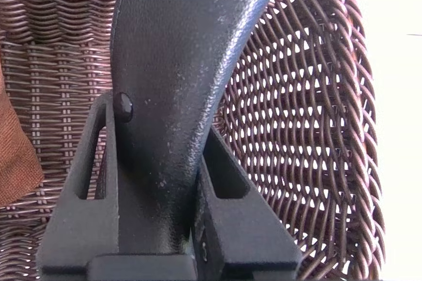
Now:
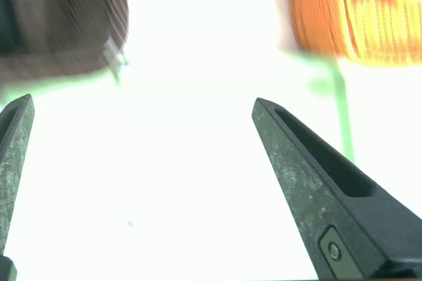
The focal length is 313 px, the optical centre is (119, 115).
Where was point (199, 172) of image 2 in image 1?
out of view
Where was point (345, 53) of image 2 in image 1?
out of view
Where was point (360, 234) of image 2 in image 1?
on the gripper
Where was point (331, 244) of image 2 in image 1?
on the gripper
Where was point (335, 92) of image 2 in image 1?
out of view
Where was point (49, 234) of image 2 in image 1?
out of view
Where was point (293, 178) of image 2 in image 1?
on the gripper
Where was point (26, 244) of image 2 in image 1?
out of view
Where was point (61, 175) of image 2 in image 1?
out of view
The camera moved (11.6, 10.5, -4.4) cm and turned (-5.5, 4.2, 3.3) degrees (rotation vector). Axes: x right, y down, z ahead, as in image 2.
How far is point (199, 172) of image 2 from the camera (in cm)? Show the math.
Match in image 1: out of view, so can't triangulate
Depth ≈ 32.5 cm
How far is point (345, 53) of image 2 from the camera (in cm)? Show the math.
Match in image 1: out of view, so can't triangulate
Depth ≈ 28.6 cm
